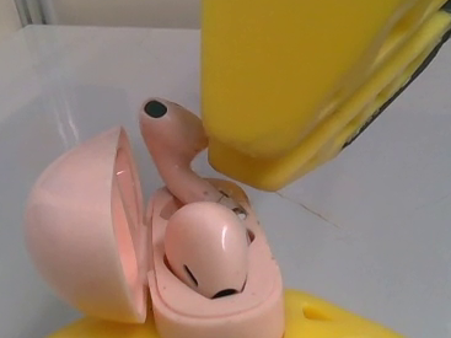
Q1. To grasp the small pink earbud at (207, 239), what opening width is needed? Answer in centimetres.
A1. I'd put it at 1.3 centimetres.

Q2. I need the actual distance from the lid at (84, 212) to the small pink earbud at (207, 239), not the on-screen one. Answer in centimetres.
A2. Just about 1.8 centimetres.

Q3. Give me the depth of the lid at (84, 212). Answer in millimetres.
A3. 66 millimetres or so.

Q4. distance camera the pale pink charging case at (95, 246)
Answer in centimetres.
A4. 6.3 centimetres from the camera.

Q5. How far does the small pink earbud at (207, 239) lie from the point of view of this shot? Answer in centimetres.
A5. Approximately 7.1 centimetres.

